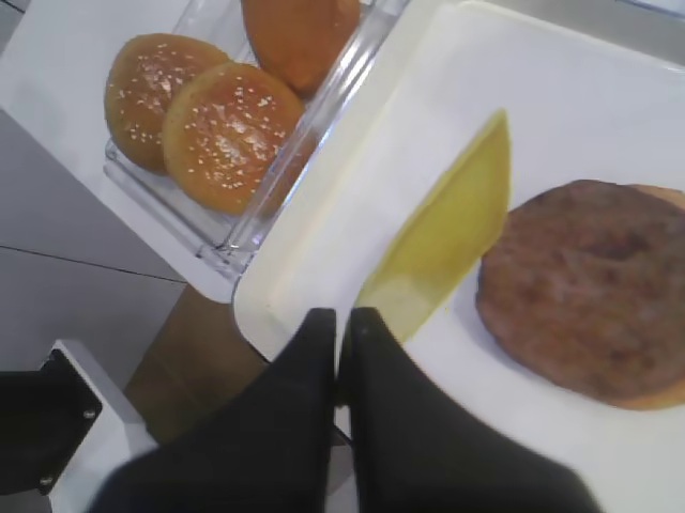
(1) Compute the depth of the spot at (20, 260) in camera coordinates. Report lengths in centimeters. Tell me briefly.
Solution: 108.5cm or so.
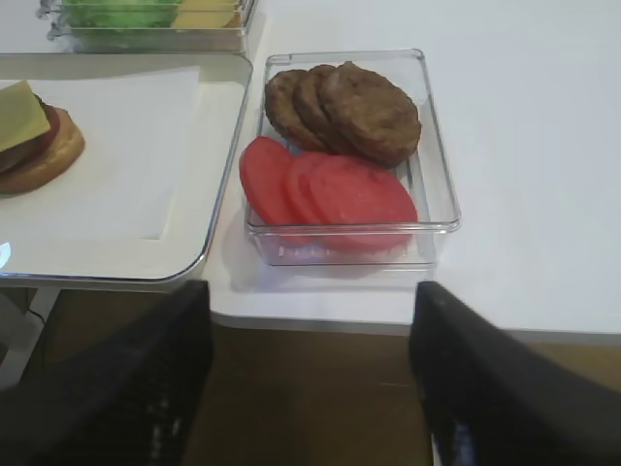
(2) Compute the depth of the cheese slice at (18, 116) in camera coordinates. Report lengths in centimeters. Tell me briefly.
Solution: 37.8cm or so.
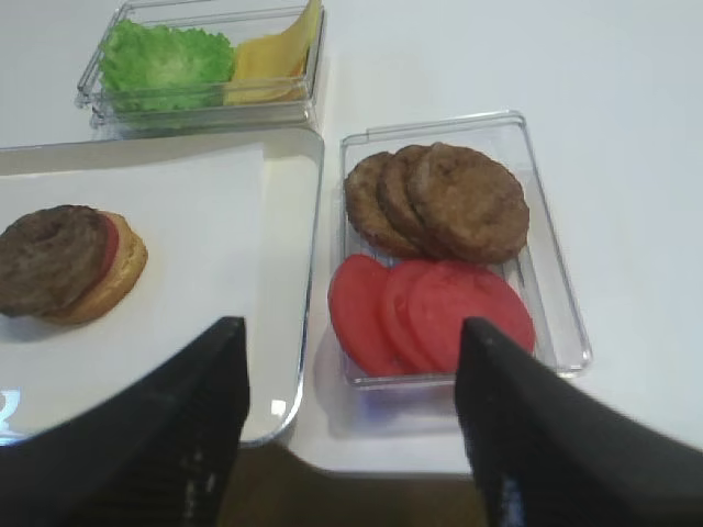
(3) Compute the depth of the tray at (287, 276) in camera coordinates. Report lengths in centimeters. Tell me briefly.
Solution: 39.3cm or so.
